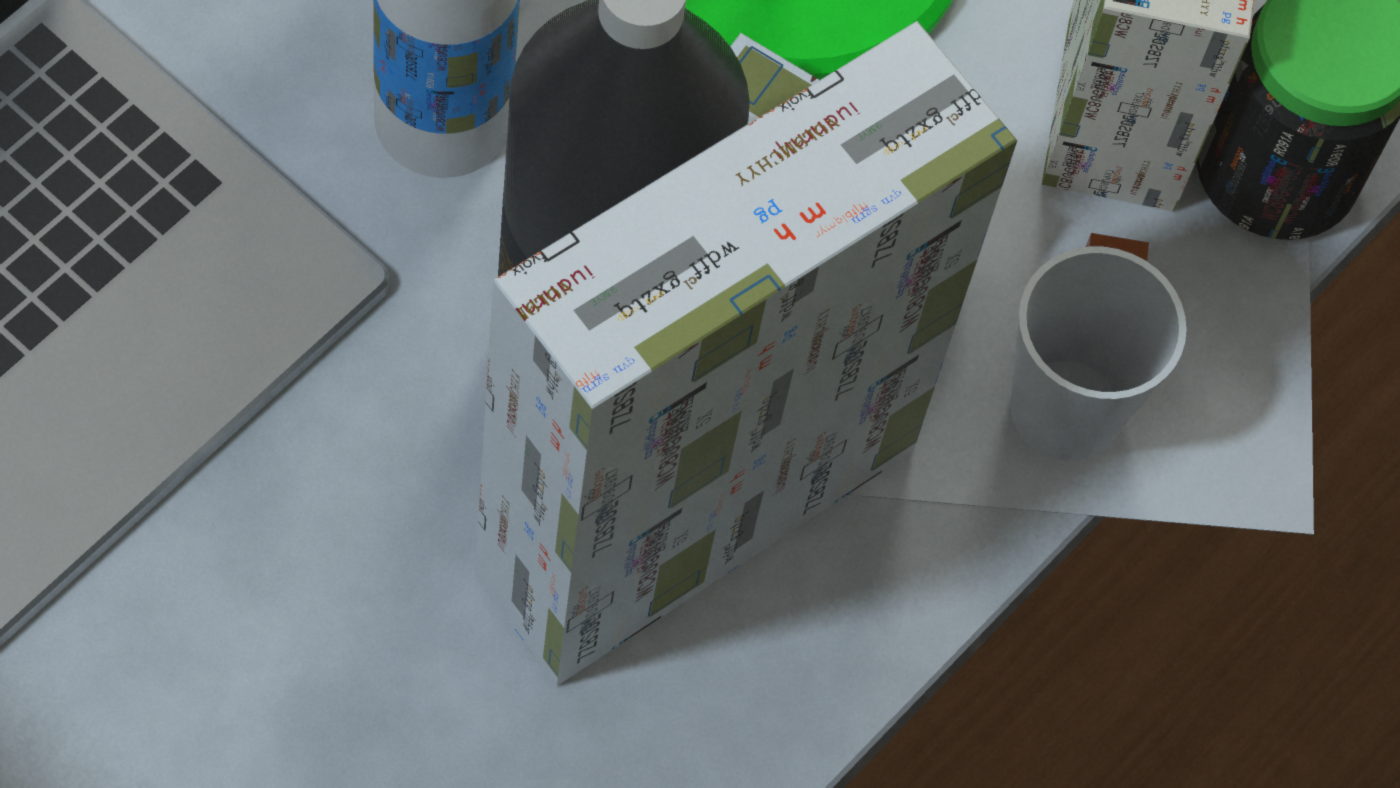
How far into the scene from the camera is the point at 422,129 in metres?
1.514

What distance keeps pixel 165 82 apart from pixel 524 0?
0.539 feet

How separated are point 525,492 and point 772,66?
258mm

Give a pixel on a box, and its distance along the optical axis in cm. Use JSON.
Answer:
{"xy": [729, 348], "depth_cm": 124.8}

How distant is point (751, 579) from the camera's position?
1485mm

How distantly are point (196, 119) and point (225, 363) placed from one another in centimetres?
11.7

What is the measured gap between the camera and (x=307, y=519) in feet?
4.858

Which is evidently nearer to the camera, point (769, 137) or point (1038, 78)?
point (769, 137)

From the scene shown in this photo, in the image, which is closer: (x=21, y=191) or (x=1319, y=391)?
(x=21, y=191)

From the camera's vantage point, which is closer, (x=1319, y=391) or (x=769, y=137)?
(x=769, y=137)

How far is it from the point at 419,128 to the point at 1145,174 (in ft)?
1.028

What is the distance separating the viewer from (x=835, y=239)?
124.1 cm

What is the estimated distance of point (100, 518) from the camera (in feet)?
4.792

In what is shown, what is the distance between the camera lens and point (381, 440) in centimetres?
149.8

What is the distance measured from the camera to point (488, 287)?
153.1 centimetres

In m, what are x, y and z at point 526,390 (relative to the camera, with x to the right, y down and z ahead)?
(-0.061, -0.001, 1.263)

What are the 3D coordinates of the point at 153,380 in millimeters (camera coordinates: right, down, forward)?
(-227, -6, 1488)

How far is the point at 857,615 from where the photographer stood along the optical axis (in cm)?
148.2
